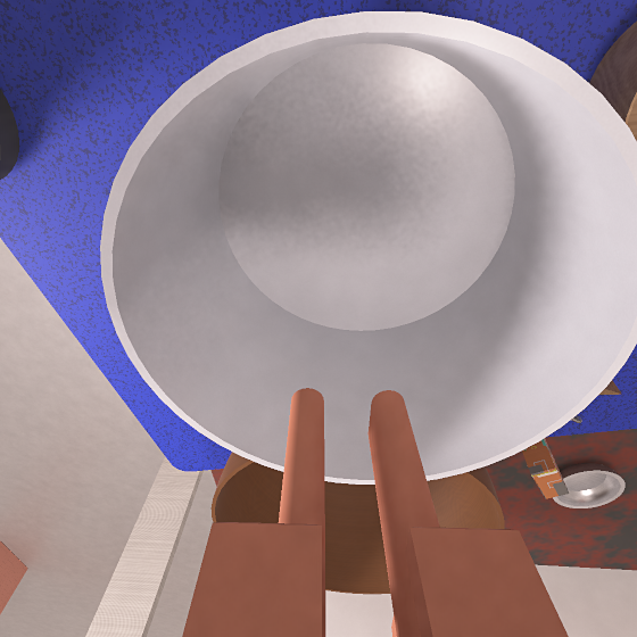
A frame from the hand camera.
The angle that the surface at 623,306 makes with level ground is 88 degrees.
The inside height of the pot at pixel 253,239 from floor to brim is 12.4 centimetres.
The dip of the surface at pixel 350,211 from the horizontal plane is 0 degrees.
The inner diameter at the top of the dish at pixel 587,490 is 5.6 centimetres.
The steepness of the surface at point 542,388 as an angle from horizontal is 88 degrees.
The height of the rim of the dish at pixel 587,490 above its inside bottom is 1.3 centimetres.
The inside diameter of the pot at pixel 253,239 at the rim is 20.1 centimetres.
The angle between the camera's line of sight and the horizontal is 54 degrees.
